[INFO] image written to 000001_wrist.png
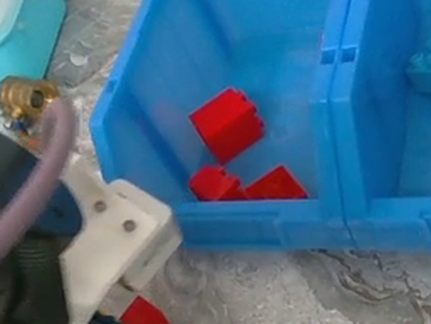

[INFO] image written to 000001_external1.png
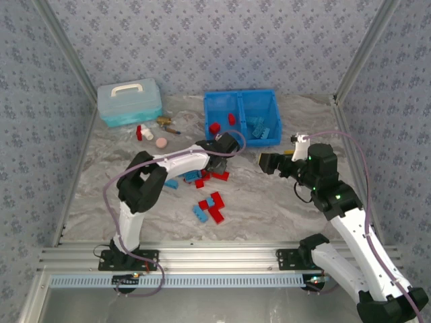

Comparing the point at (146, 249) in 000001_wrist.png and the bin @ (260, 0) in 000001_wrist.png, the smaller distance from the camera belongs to the point at (146, 249) in 000001_wrist.png.
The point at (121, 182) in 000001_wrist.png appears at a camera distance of 12.6 in.
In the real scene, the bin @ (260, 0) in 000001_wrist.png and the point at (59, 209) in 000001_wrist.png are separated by 14.1 in, point to point.
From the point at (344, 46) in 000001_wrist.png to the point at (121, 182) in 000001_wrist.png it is 5.5 in.
